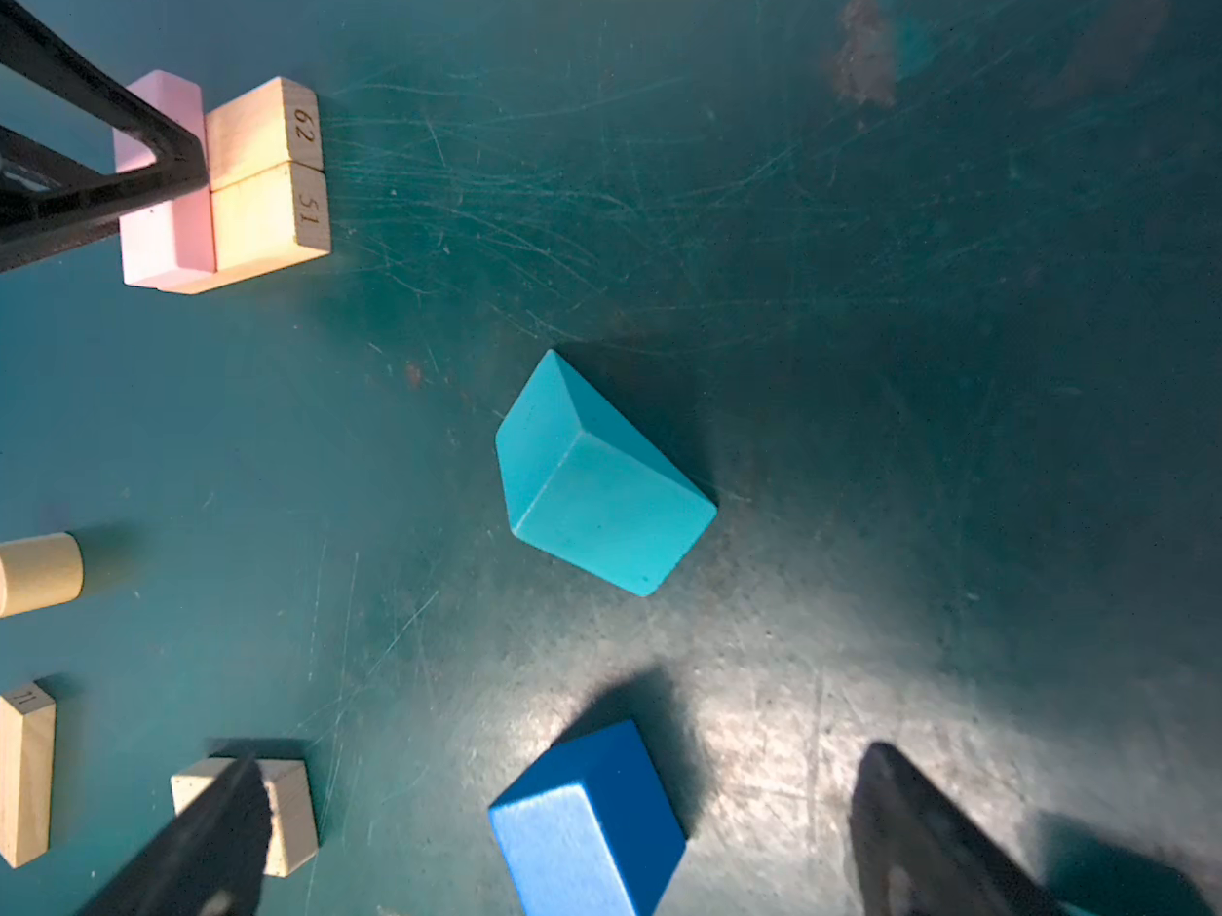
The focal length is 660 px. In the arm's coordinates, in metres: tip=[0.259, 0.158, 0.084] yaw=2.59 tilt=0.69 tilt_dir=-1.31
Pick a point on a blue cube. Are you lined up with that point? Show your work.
Blue cube: at (588, 839)
Where the gripper would land if lowered vertically: (691, 636)
Offset right in the image: about -0.014 m
Offset up in the image: about -0.034 m
Image right, in the arm's axes = (cos(yaw), sin(yaw)) = (cos(2.59), sin(2.59)) = (-0.852, 0.524)
Image up, in the arm's axes = (-sin(yaw), cos(yaw)) = (-0.524, -0.852)
Move = offset right * image right + offset up * image up = -0.014 * (-0.852, 0.524) + (-0.034) * (-0.524, -0.852) = (0.030, 0.022) m
Goal = tip + move = (0.259, 0.158) + (0.030, 0.022) = (0.289, 0.180) m
Distance to move = sqrt(0.030^2 + 0.022^2) = 0.037 m
Lined up (within 0.02 m)? 0.037 >= 0.02, so no
